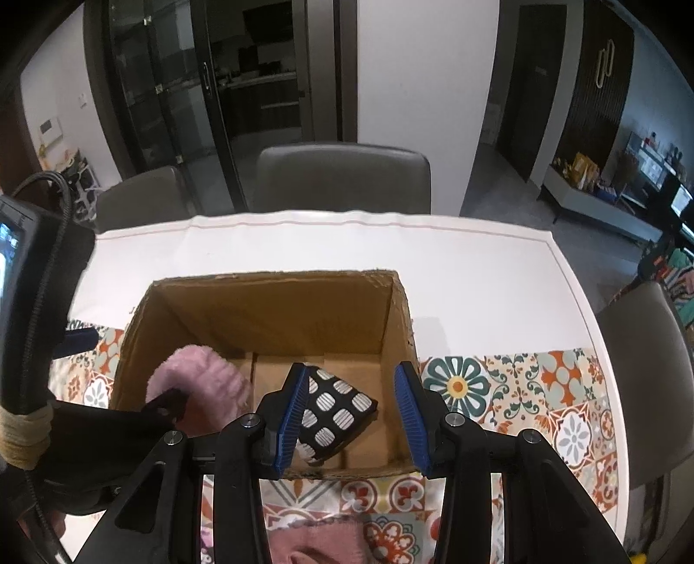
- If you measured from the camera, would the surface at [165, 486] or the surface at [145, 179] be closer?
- The surface at [165, 486].
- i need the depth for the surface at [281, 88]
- About 2235 mm.
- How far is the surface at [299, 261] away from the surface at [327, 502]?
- About 347 mm.
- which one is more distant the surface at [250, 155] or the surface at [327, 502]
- The surface at [250, 155].
